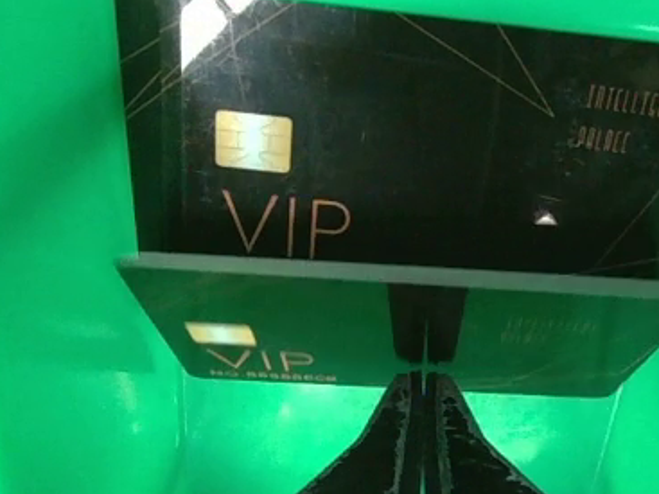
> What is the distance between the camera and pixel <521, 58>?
About 11.0cm.
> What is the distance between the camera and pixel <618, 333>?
About 12.0cm.
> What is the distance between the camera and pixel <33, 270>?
About 9.5cm.
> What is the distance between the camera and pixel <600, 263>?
About 12.2cm.
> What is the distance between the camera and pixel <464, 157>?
About 11.7cm.
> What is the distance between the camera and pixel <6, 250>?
About 8.8cm.
